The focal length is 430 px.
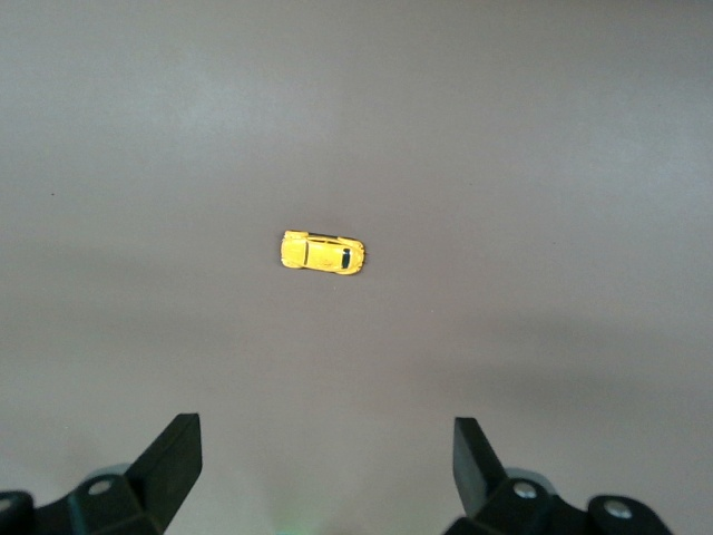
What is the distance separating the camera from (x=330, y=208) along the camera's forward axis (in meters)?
0.561

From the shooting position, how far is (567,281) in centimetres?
54.9

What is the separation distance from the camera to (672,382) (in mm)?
560

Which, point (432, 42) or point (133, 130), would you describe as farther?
point (133, 130)

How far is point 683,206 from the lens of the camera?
0.522 m

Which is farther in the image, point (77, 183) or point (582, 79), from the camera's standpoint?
point (77, 183)

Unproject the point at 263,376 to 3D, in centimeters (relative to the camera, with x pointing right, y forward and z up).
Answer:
(-13.6, 60.9, -15.1)

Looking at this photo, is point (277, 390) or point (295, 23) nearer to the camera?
point (295, 23)

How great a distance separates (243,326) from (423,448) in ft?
1.007

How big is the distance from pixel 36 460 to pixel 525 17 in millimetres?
932

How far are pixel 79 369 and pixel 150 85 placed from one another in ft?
1.379

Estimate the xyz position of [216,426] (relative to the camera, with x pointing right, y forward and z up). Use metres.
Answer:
(-0.209, 0.629, -0.230)

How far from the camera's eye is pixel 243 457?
635 millimetres

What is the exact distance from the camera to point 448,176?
540 mm

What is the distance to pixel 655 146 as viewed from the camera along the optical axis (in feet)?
1.683

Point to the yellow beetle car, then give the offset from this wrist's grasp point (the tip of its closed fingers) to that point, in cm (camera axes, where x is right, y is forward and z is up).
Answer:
(322, 253), offset (-3.5, 37.4, 7.9)

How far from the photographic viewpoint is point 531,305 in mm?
559

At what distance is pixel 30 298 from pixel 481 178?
2.143 feet
